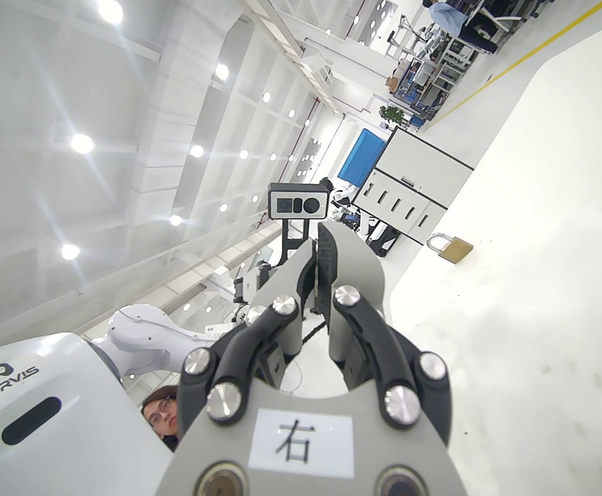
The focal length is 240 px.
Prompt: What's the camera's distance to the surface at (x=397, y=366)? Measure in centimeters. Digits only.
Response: 6.8

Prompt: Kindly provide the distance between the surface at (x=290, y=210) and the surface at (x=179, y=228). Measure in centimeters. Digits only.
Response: 495.4

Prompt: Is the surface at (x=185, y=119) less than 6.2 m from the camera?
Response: yes

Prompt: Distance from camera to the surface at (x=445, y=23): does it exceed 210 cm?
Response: yes

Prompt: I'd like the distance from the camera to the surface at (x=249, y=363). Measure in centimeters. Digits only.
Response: 7.0

